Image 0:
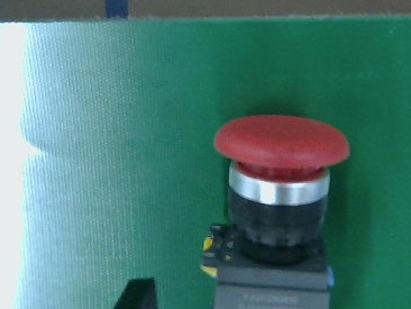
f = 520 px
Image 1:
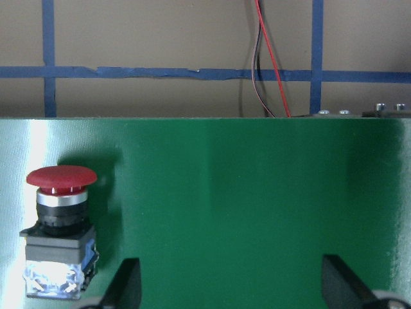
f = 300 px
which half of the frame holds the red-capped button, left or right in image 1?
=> Left.
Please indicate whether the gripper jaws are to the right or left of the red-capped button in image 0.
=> Right.
